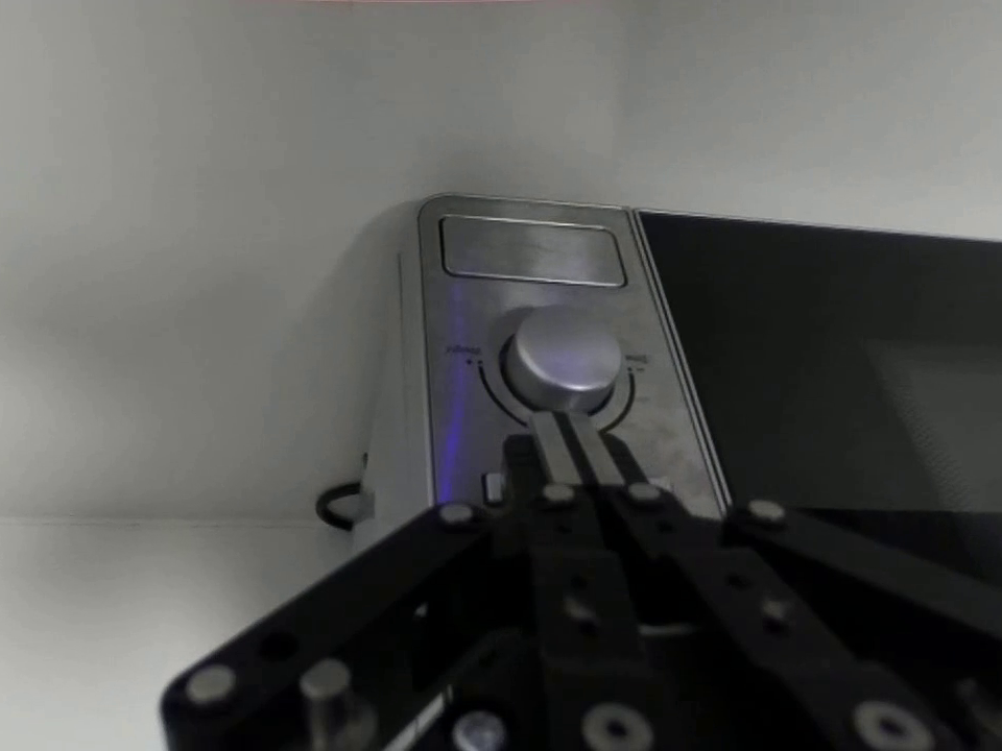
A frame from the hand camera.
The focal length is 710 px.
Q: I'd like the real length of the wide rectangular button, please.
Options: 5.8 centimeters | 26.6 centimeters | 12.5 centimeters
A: 5.8 centimeters
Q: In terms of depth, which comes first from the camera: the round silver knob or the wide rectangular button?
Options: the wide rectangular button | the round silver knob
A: the round silver knob
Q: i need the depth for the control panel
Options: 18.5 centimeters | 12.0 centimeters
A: 18.5 centimeters
